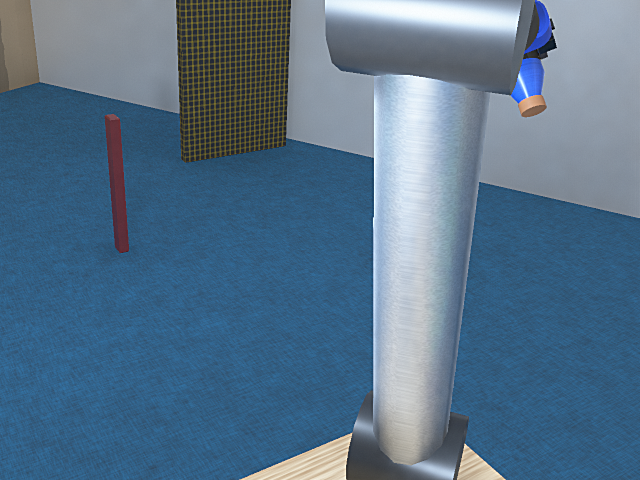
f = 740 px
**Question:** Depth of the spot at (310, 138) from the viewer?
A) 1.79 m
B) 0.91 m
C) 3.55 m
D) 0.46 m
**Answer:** C)

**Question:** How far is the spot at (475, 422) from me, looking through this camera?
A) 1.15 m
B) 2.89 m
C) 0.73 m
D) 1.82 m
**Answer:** D)

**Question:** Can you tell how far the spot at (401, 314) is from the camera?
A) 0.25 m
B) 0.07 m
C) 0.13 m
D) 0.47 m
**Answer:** D)

